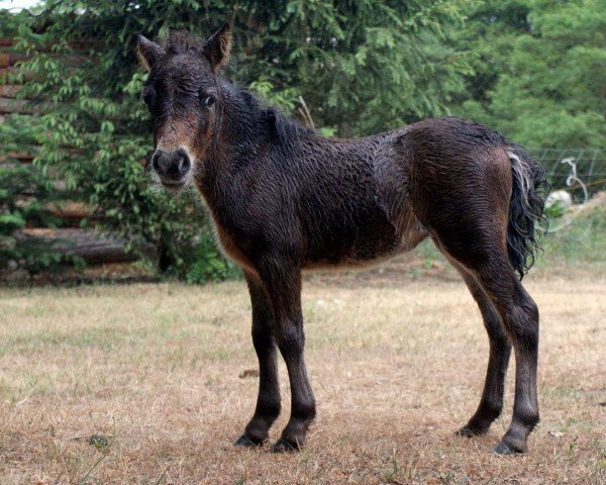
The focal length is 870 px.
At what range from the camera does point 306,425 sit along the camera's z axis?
5.08 meters

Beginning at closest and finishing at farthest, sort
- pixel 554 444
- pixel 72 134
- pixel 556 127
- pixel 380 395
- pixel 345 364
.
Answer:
pixel 554 444
pixel 380 395
pixel 345 364
pixel 72 134
pixel 556 127

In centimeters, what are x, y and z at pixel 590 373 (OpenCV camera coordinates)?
(241, 110, 727)

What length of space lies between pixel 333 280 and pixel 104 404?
8.05 metres

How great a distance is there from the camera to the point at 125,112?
40.8 feet

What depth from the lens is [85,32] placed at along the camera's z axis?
12938mm

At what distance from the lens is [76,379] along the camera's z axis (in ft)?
23.4

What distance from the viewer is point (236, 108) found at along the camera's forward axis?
5.30 meters

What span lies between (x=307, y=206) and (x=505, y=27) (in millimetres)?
19339

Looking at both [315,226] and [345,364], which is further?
[345,364]

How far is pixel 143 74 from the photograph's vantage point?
11.8 metres

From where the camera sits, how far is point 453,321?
9922 mm

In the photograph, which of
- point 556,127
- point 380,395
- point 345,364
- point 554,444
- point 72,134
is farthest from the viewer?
point 556,127

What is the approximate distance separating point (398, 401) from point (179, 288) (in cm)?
675

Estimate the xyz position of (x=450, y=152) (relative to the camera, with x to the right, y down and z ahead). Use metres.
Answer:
(0.87, -0.53, 5.09)

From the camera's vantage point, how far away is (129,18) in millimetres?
11875

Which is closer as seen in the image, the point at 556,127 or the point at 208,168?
the point at 208,168

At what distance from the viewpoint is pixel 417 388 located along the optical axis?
273 inches

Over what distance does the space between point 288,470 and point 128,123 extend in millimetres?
9042

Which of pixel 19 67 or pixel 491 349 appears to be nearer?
pixel 491 349

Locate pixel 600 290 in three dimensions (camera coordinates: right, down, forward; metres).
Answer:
(4.23, 0.68, 12.33)

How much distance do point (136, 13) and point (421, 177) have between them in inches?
315

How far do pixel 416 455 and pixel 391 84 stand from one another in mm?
9168
